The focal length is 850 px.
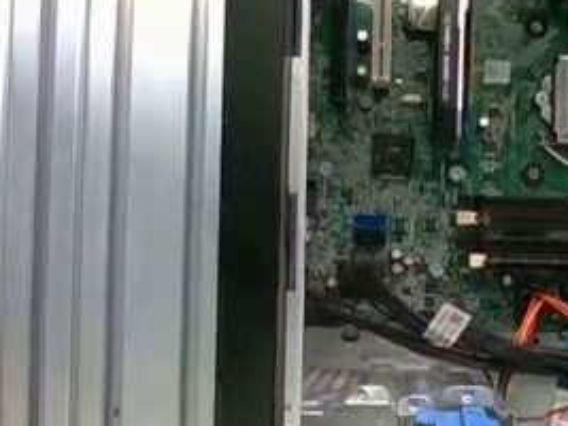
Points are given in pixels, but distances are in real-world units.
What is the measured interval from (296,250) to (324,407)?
0.184 feet

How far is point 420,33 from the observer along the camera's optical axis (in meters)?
0.426

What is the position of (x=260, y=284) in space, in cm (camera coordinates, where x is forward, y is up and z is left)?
(27.2, -2.3, 0.7)

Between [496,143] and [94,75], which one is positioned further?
[94,75]

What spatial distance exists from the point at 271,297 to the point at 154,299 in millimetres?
197

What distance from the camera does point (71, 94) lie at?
0.471 metres

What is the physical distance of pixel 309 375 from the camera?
39.1 cm

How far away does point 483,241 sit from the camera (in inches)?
15.87

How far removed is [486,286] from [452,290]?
0.056ft

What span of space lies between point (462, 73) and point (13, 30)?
0.249 meters

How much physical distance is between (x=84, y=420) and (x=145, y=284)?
0.079 m

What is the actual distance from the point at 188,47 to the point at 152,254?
0.360 feet

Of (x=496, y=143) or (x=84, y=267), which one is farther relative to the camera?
(x=84, y=267)

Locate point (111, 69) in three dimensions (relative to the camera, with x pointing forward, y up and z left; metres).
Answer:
(0.469, 0.074, 0.088)

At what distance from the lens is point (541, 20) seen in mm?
421

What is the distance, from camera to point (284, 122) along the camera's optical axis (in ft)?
0.908

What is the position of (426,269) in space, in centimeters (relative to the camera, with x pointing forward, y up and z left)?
(41.7, -2.8, -7.1)

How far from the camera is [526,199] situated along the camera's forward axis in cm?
40.9

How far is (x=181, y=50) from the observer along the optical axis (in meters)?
0.463

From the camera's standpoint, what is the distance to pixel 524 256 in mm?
402
